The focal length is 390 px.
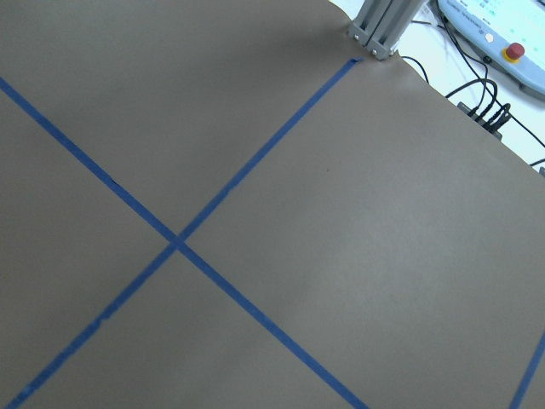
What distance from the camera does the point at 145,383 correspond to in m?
0.37

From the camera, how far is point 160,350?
381 mm

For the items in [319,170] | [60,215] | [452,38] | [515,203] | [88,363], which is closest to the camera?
[88,363]

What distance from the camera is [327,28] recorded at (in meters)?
0.56

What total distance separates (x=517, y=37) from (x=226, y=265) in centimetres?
71.0

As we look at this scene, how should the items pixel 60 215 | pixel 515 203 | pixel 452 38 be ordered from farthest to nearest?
1. pixel 452 38
2. pixel 515 203
3. pixel 60 215

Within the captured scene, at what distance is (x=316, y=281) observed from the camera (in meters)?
0.43

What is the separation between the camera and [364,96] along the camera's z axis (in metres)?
0.53

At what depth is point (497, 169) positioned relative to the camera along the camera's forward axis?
0.53 meters

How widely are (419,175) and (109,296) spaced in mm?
390

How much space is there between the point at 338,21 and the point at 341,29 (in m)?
0.01

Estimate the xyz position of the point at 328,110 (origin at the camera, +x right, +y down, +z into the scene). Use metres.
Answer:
(0.071, -0.121, 0.513)

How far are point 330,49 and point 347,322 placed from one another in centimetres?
36.3

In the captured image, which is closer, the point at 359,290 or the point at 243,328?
the point at 243,328

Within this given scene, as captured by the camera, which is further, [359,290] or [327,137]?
[327,137]

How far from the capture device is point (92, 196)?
41.8 centimetres

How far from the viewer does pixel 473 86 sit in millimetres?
709

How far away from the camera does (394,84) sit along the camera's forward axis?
0.55 metres

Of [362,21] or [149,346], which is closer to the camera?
[149,346]

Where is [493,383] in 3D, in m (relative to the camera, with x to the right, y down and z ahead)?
(0.243, 0.199, 0.434)

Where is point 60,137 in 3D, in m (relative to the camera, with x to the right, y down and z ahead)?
(-0.235, -0.072, 0.434)

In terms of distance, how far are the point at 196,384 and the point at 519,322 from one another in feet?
1.24

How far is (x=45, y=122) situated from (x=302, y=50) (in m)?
0.33
